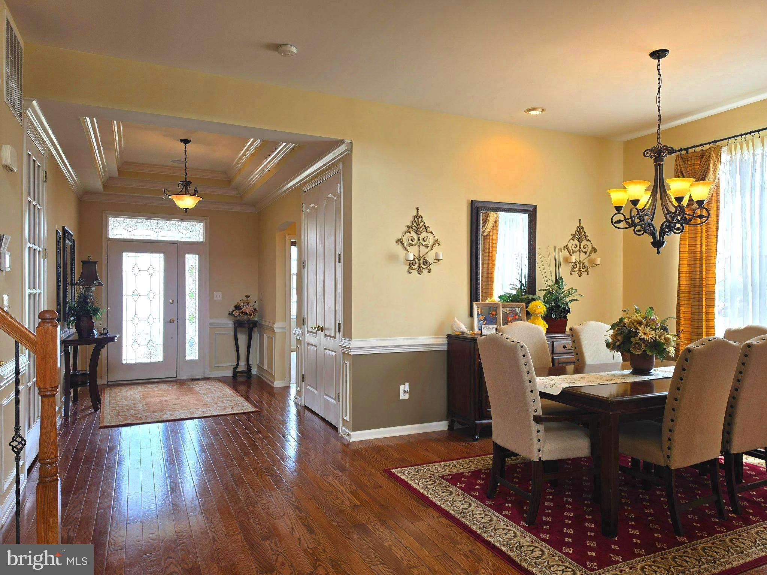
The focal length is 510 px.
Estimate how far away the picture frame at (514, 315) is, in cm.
515.1
